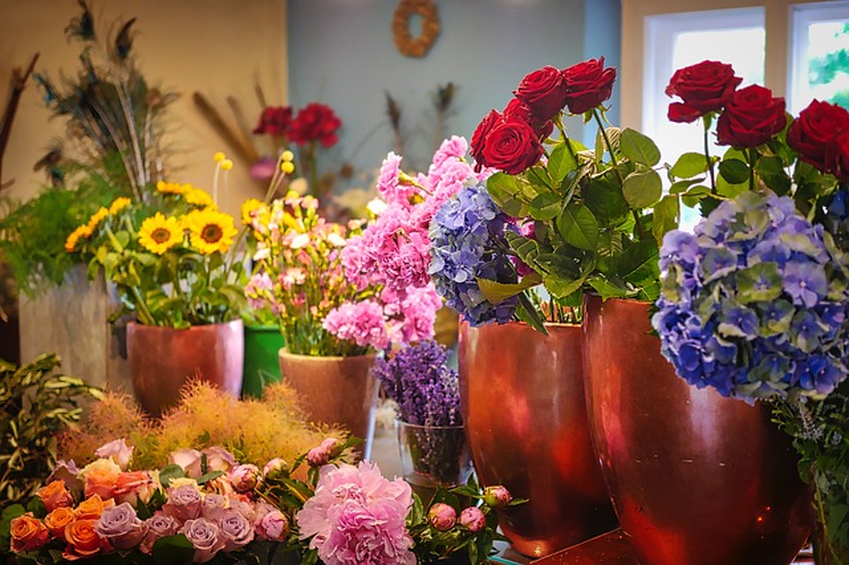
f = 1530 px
With the gripper opened to 0.06 meters, will the glass vase near [433, 456] fit between the fingers? Answer yes or no. No
Identify whichever of the flower arrangement near [572, 192] and the green ceramic pot near [260, 358] lies farther from the camera. green ceramic pot
Which is farther out, the potted plant near [171, 288] or the flower pot near [533, 431]? potted plant
What size is the flower pot near [533, 431] along its longest edge? (Unit: meters) Just the number. 0.31
Tell me if the flower arrangement near [572, 192] would slide into a 0.7 meters opening without touching the sides. Answer yes or no. Yes
